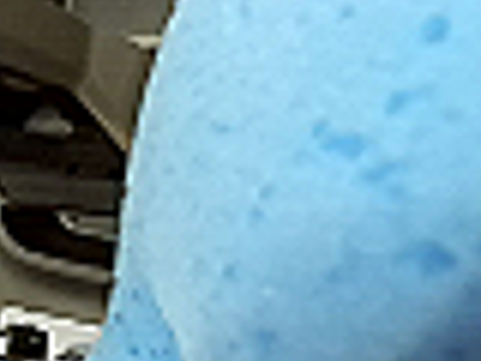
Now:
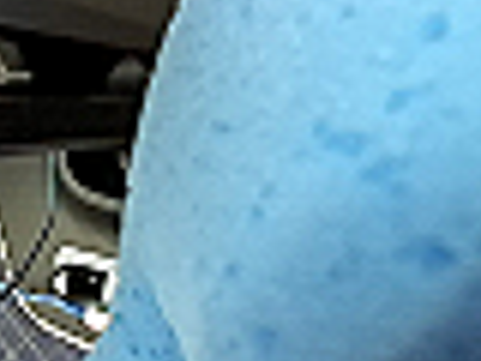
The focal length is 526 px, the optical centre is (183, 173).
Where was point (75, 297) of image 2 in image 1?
[16, 357]
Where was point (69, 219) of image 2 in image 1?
[6, 278]
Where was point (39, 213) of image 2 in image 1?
out of view
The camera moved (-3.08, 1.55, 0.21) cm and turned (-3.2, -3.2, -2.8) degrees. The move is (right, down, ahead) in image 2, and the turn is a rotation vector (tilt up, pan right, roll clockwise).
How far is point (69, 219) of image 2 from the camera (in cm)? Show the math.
Same point in image 1: (6, 278)
Lens distortion: small
Corrected for the turn = (6, 278) rotated by (3.2, 3.2, 2.8) degrees = (36, 238)
Shift in x = 36 - 69 = -33 px
Pixels from centre = 36 - 183 = -147 px
Depth = (focal length · move right - pixels from centre · move ahead) / shift = (526 · (-3.08) - (-147) · 0.21) / (-33) = (-1620.08 - (-30.87)) / (-33) = -1589.21 / (-33) = 48.2 cm
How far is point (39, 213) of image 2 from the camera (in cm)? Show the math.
Same point in image 1: out of view, so can't triangulate
Estimated depth ≈ 49.8 cm
